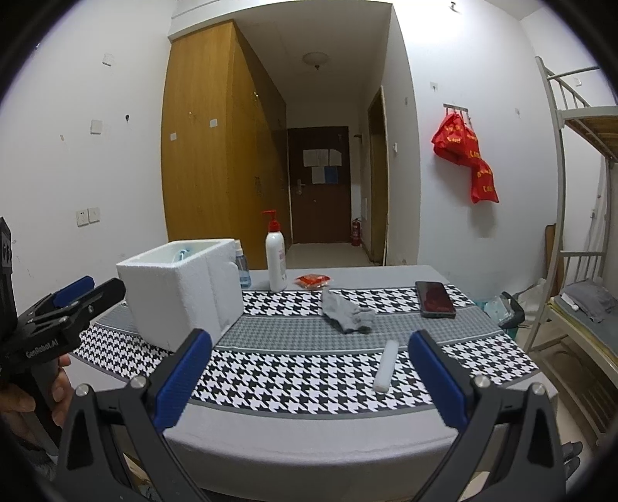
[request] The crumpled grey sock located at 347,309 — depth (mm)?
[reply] 474 mm.
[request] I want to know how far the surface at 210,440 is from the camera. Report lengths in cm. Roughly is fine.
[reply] It's 20 cm away.
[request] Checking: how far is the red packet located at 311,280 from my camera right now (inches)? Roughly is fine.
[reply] The camera is 23 in from the red packet located at 311,280.
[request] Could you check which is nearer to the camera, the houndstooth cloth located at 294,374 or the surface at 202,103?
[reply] Pretty sure it's the houndstooth cloth located at 294,374.
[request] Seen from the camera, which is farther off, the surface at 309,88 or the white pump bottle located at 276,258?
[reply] The surface at 309,88 is further.
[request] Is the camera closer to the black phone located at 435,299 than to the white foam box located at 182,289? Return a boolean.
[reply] False
